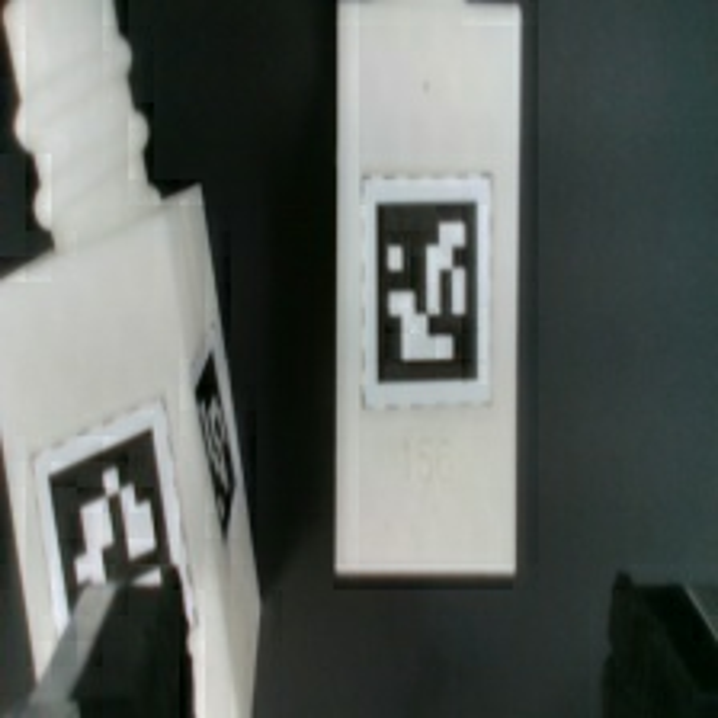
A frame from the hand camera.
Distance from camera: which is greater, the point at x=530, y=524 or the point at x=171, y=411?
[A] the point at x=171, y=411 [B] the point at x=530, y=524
B
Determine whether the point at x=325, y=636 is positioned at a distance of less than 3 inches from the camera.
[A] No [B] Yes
A
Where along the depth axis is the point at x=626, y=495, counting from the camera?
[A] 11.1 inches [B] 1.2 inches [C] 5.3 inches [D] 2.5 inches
C
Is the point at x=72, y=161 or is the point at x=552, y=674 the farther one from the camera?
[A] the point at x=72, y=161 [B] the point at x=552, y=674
B
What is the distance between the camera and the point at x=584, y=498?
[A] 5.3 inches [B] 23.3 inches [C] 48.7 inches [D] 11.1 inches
A
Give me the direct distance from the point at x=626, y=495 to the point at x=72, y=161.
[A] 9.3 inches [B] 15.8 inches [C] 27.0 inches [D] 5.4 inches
D
